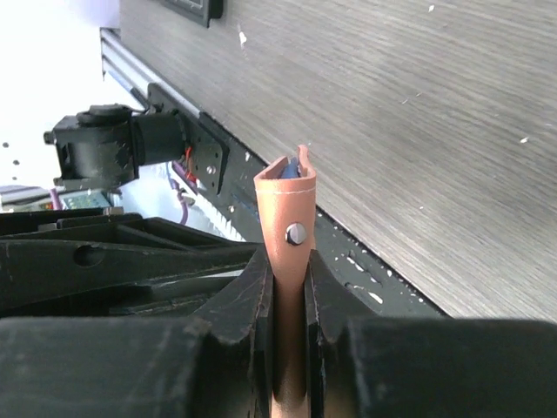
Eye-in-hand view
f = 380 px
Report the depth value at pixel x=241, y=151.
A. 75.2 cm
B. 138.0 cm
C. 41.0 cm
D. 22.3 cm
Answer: C. 41.0 cm
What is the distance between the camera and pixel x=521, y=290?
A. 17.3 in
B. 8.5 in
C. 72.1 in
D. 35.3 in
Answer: B. 8.5 in
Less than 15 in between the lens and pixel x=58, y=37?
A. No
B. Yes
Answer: A. No
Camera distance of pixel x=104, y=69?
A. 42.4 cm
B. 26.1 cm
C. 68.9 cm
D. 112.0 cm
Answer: C. 68.9 cm
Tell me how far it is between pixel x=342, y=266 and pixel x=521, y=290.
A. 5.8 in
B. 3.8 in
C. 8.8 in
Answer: A. 5.8 in
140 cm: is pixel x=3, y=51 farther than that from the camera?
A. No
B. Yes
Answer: A. No
